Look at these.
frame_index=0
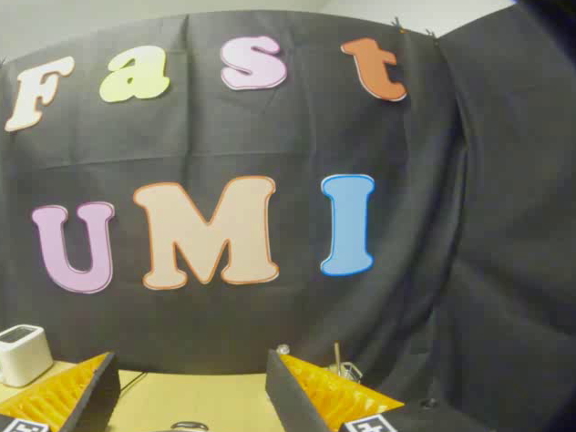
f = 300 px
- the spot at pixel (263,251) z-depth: 77.0 centimeters
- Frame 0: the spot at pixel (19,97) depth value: 62.6 centimeters
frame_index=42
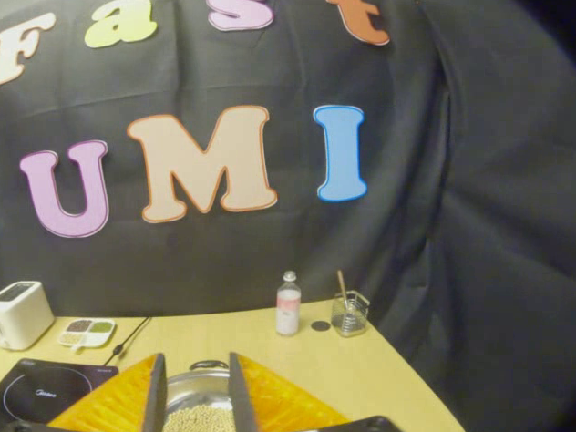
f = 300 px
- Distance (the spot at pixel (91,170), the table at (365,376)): 89.9 centimeters
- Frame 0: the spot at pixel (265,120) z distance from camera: 78.4 centimeters
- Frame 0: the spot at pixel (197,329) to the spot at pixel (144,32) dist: 111.4 centimeters
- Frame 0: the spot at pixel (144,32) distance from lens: 72.6 centimeters
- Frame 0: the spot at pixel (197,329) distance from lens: 73.8 centimeters
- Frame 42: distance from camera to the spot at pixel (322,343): 67.8 centimeters
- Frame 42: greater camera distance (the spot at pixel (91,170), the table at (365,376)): the spot at pixel (91,170)
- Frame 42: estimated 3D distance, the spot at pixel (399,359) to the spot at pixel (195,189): 71.2 centimeters
